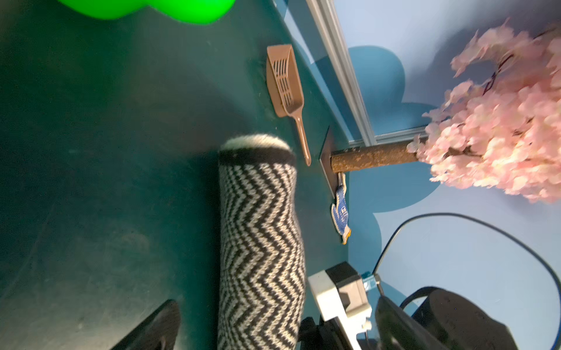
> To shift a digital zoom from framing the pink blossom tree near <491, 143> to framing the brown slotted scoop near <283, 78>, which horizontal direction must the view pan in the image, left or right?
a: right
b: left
b
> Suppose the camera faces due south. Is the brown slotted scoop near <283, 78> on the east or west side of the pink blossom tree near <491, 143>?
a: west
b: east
b
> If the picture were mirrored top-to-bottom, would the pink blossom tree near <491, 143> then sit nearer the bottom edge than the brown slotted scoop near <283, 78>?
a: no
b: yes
a
